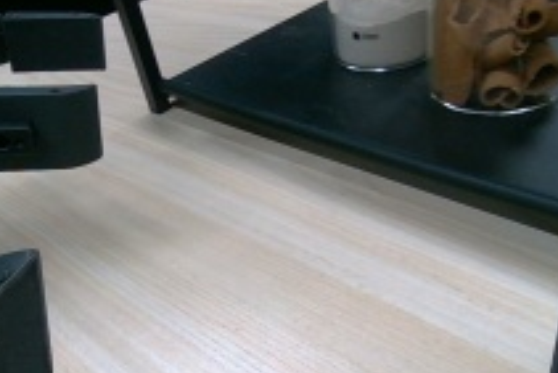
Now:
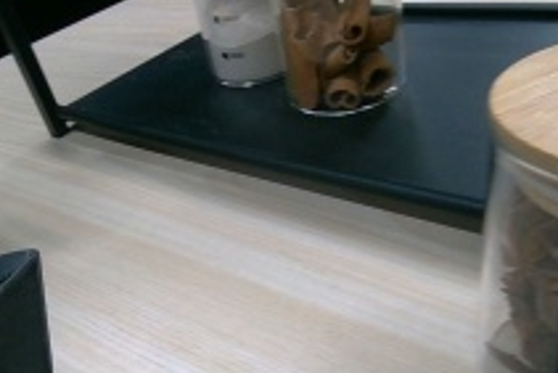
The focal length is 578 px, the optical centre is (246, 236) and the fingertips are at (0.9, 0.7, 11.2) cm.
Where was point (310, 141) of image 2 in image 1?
[458, 142]
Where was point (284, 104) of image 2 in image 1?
[423, 96]
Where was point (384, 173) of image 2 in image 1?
[549, 188]
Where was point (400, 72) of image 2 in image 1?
out of view
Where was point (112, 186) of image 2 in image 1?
[225, 176]
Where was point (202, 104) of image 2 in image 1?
[327, 88]
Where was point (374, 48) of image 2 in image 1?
[542, 40]
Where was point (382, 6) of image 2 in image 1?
out of view
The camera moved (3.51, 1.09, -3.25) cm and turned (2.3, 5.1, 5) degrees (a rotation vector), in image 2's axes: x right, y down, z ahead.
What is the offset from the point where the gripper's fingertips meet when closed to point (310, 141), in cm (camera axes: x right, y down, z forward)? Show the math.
In image 1: (458, 142)
Lens distortion: small
Corrected for the turn = (458, 142) rotated by (-2.3, -5.1, -5) degrees = (393, 153)
Parallax in x = 393 - 310 = 83 px
Pixels from centre = 393 - 246 = 147 px
Depth = (focal length * move right - pixels from centre * move ahead) / parallax = (578 * 3.51 - 147 * (-3.25)) / 83 = (2028.78 - (-477.75)) / 83 = 2506.53 / 83 = 30.2 cm
Right of the camera = (x - centre x) * depth / focal length = (310 - 246) * 30.2 / 578 = 3.3 cm
Down from the camera = (y - centre y) * depth / focal length = (141 - 236) * 30.2 / 578 = -5.0 cm
From the fingertips = (right, down, depth) - fingertips = (3.3, -5.0, 30.2) - (0.9, 0.7, 11.2) = (2.4, -5.7, 19.0) cm
Is that point where the fingertips would close? no
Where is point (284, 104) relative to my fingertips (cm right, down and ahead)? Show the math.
In image 1: (423, 96)
Lens distortion: small
Corrected for the turn = (423, 96) rotated by (-2.3, -5.1, -5) degrees = (355, 111)
Parallax in x = 355 - 284 = 71 px
Pixels from centre = 355 - 246 = 109 px
Depth = (focal length * move right - pixels from centre * move ahead) / parallax = (578 * 3.51 - 109 * (-3.25)) / 71 = (2028.78 - (-354.25)) / 71 = 2383.03 / 71 = 33.6 cm
Right of the camera = (x - centre x) * depth / focal length = (284 - 246) * 33.6 / 578 = 2.2 cm
Down from the camera = (y - centre y) * depth / focal length = (104 - 236) * 33.6 / 578 = -7.7 cm
From the fingertips = (right, down, depth) - fingertips = (2.2, -7.7, 33.6) - (0.9, 0.7, 11.2) = (1.3, -8.4, 22.4) cm
Is that point where the fingertips would close? no
